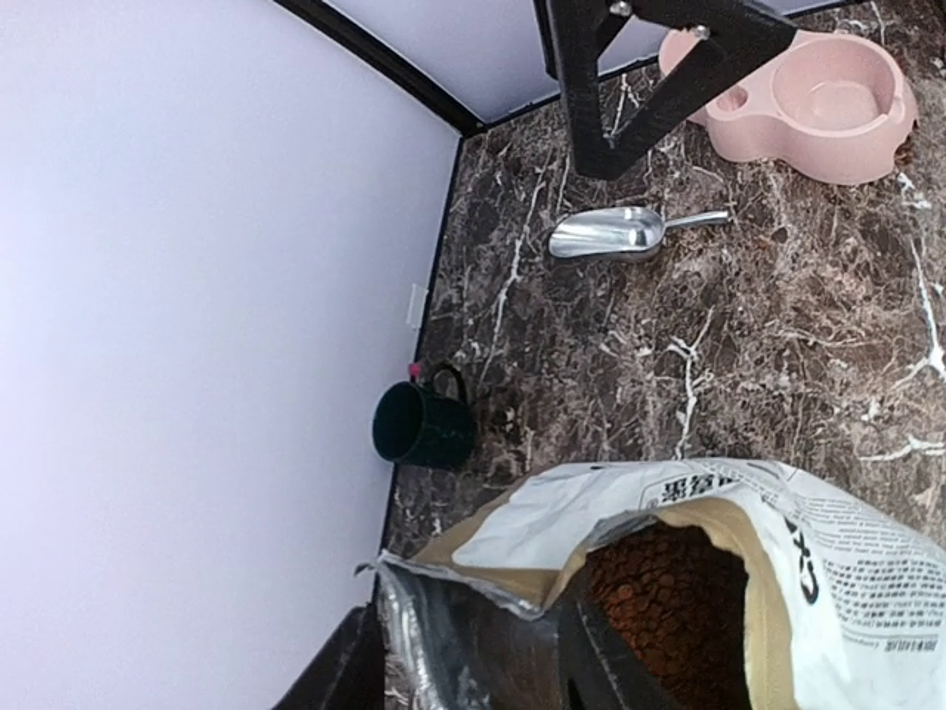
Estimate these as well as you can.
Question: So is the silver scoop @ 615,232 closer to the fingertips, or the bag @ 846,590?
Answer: bag

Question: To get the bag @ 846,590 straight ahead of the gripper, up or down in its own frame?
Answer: down

